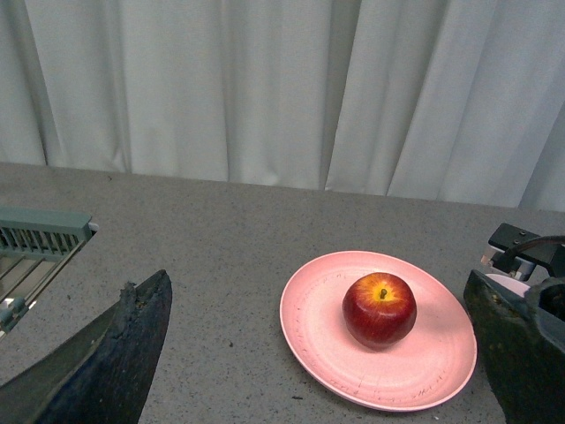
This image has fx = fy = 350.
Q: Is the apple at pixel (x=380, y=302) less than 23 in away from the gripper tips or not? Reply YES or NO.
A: YES
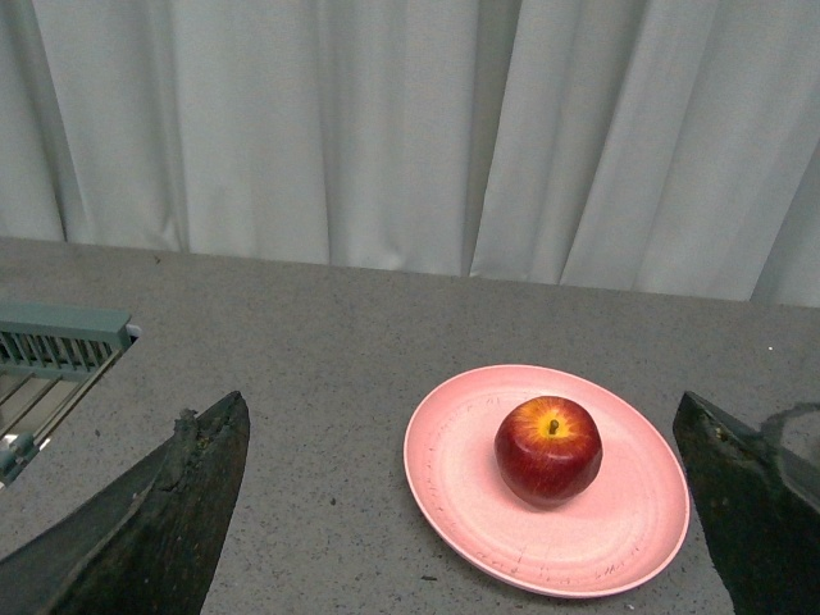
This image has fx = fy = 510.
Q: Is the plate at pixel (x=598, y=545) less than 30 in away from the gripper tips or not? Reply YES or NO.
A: YES
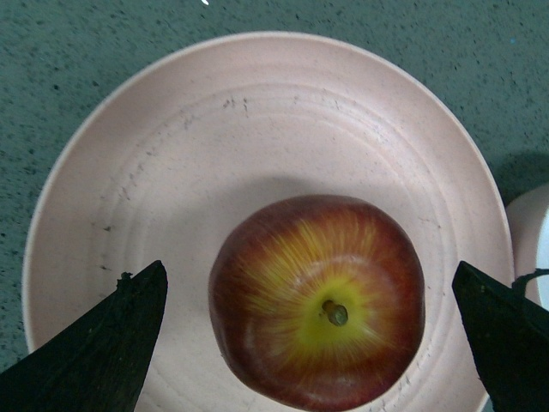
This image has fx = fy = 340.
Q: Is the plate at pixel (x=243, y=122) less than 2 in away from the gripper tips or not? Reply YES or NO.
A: NO
